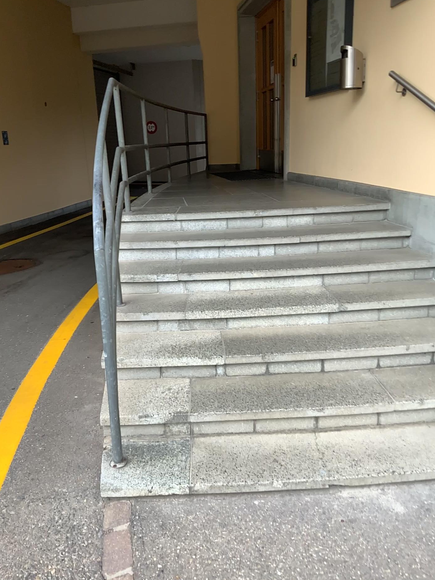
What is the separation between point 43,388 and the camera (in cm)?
306

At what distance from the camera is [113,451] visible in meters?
2.18

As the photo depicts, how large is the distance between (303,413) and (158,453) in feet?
2.32

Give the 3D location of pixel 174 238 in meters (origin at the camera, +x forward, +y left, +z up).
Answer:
(3.50, 0.30, 0.36)

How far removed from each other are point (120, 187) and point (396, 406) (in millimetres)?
2266

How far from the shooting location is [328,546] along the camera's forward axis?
1.84 m

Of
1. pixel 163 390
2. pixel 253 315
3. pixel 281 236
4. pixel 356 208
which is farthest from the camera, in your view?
pixel 356 208

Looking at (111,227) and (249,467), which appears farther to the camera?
(111,227)

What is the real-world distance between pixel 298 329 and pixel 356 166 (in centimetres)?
205

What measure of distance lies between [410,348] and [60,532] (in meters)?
1.94

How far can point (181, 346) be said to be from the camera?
109 inches

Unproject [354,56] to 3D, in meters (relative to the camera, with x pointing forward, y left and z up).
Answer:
(4.10, -1.14, 1.94)

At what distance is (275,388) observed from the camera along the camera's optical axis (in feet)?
8.29

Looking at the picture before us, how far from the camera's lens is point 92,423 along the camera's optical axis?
271 cm

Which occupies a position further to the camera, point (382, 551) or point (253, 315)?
point (253, 315)

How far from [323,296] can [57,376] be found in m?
1.76

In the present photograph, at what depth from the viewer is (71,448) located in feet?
8.13

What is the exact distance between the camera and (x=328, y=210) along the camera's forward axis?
12.9 feet

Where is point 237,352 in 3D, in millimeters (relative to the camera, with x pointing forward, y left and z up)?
(2710, -109, -344)

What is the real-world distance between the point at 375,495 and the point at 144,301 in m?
1.66

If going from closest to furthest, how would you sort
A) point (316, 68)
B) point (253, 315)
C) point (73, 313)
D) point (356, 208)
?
point (253, 315)
point (356, 208)
point (73, 313)
point (316, 68)

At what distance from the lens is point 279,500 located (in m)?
2.07

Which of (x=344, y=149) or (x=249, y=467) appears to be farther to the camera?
(x=344, y=149)
